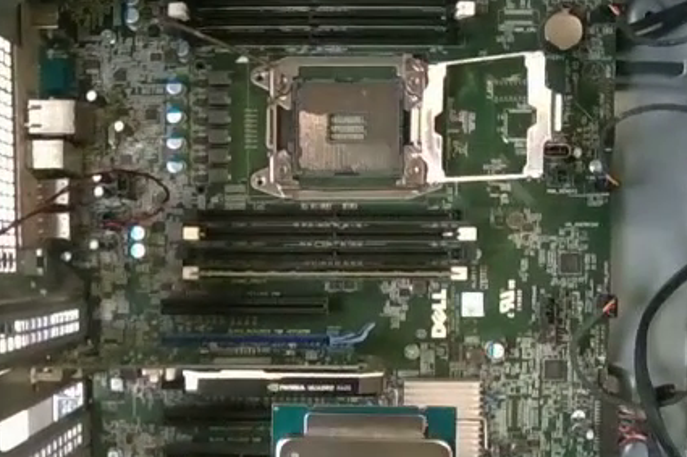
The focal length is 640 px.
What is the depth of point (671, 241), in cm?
35.9
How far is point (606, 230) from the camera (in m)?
0.34
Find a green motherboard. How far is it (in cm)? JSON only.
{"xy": [349, 205], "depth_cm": 34.4}
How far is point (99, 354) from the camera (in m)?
0.35
